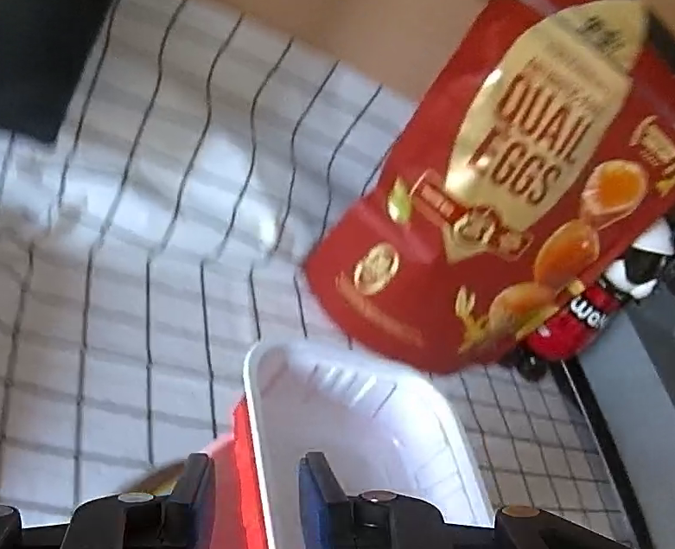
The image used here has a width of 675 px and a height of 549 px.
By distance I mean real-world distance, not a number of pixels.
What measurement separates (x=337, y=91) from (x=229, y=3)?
0.13 metres

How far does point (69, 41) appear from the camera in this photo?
34.4cm

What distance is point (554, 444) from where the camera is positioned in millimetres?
678

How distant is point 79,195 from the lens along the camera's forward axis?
1.518 feet

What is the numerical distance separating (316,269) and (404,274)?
88mm

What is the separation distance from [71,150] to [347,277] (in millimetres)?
252

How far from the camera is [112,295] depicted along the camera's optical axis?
0.45 metres

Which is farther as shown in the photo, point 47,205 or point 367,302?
point 367,302

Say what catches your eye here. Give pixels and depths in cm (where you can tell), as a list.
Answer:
- red bowl [239, 502]
- white rectangular tray [358, 424]: 30.8 cm

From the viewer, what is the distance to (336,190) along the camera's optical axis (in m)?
0.60

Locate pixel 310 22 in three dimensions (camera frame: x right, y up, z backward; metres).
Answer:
(-0.018, 0.209, -0.510)

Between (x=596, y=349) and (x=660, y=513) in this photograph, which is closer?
(x=660, y=513)

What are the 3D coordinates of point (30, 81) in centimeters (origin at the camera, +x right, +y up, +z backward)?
(-18.3, 12.1, -35.2)

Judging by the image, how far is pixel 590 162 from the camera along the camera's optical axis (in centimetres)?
49.5

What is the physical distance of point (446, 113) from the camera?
1.510 ft

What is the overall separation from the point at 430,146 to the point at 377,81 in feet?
0.39

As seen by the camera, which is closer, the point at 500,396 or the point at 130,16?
the point at 130,16

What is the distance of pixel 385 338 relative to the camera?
0.58 m
